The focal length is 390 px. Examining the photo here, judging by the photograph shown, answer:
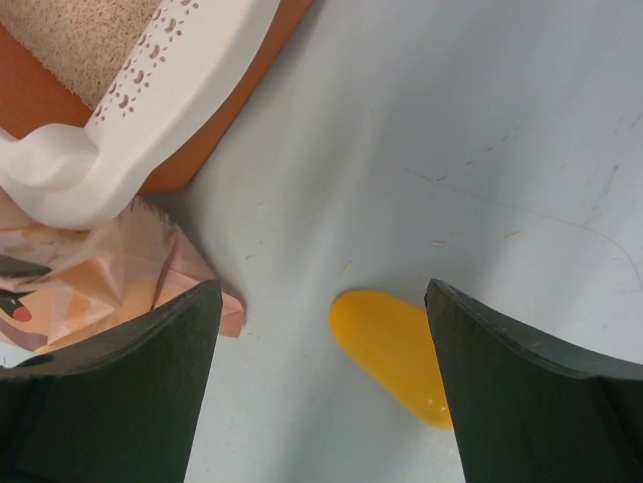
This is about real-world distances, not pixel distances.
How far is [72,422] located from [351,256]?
230 millimetres

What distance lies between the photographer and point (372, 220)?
27.9 cm

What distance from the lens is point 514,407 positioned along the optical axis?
0.267 feet

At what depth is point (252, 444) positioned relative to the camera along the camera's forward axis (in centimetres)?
31.3

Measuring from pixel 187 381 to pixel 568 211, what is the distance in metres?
0.235

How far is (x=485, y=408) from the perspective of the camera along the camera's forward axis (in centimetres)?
9.6

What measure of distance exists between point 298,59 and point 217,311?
0.223 m

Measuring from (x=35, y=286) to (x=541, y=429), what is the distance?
0.718 feet

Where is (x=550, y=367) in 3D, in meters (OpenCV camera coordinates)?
(0.040, 0.022, 0.070)

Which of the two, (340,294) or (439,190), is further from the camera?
(340,294)

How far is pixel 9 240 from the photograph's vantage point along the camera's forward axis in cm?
20.8

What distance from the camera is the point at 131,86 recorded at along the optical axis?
0.680ft

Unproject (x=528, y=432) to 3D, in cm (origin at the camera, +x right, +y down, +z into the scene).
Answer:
(3.9, 3.7, 7.5)

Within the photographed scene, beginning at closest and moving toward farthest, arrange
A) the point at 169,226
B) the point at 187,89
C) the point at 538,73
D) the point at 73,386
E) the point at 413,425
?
the point at 73,386, the point at 187,89, the point at 538,73, the point at 413,425, the point at 169,226

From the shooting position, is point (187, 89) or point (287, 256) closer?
point (187, 89)

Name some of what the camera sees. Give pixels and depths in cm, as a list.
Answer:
- scoop (387,347): 25.2 cm

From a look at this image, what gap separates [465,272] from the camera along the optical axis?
25.9cm

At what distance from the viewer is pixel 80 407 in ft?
0.217
